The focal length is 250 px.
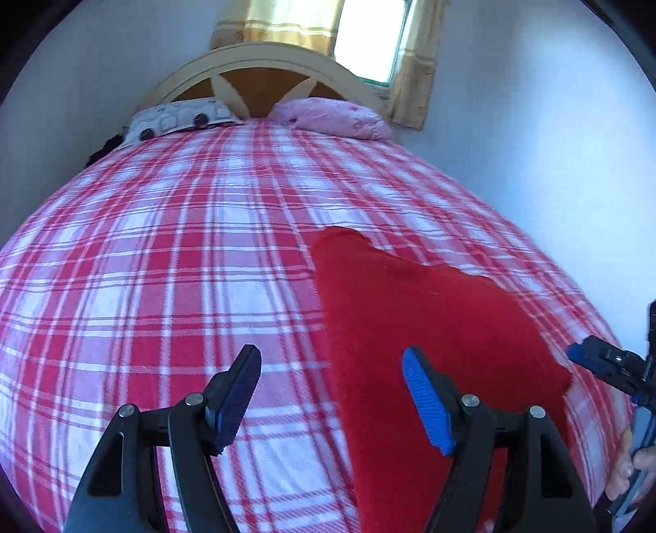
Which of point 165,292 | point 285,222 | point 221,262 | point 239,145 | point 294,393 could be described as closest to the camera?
point 294,393

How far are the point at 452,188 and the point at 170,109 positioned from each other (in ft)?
4.179

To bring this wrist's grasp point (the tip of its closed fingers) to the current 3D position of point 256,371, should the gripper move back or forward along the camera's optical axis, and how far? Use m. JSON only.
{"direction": "back", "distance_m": 0.031}

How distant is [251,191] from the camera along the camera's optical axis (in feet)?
1.380

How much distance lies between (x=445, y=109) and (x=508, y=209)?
3.096ft

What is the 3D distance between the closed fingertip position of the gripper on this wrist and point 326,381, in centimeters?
7.6

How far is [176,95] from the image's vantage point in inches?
40.12

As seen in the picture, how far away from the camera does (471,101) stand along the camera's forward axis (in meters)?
1.425

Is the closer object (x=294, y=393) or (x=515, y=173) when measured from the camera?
(x=294, y=393)

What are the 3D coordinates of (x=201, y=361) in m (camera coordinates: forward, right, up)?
(0.180, -0.104, -0.065)

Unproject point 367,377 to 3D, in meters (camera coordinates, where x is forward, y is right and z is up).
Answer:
(0.148, 0.024, -0.060)

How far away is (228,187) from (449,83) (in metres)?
2.024

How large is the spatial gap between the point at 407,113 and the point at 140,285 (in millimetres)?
1856

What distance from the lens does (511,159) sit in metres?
1.255

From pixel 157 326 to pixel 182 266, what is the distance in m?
0.084

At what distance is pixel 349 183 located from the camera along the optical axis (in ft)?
1.760

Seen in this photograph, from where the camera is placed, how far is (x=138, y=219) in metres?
0.300

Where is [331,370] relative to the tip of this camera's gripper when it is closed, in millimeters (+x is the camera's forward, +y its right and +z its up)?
(69, 2, -39)

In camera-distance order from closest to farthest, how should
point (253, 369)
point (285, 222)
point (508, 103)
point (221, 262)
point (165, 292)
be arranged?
1. point (253, 369)
2. point (165, 292)
3. point (221, 262)
4. point (285, 222)
5. point (508, 103)

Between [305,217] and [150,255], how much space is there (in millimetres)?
232

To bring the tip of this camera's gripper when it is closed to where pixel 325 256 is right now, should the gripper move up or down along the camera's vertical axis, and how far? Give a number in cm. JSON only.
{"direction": "up", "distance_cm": 5.9}

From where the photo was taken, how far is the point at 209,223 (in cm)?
31.8

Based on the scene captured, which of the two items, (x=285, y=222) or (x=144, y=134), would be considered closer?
(x=285, y=222)

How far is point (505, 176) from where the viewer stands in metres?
1.335

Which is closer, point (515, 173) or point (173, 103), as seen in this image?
point (173, 103)

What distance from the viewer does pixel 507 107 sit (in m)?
1.124

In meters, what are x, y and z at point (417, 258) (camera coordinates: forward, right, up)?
(0.343, 0.126, 0.033)
